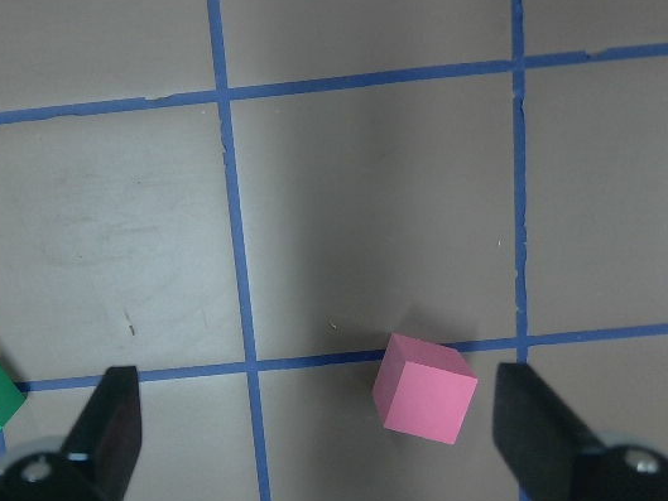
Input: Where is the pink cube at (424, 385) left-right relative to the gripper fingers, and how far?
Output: The side offset from the fingertips to the pink cube at (424, 385) works out to 99 mm to the right.
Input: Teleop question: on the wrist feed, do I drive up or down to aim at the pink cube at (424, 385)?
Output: As shown by the wrist cam, the gripper reaches the pink cube at (424, 385) in aim by moving down.
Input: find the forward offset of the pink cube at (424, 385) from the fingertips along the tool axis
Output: Ignoring sideways offset, the pink cube at (424, 385) is ahead of the fingertips along the gripper's axis by 276 mm.
